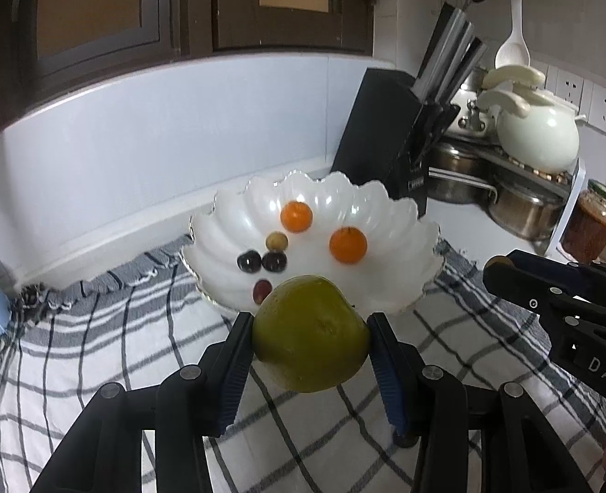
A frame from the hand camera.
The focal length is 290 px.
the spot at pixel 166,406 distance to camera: 5.8 cm.
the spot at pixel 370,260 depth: 34.7 cm.
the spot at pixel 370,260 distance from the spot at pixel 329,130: 27.5 cm.
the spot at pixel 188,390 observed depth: 6.5 cm.
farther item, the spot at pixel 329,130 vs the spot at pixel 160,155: The spot at pixel 329,130.
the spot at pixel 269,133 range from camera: 42.6 cm.
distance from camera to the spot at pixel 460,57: 25.5 cm.
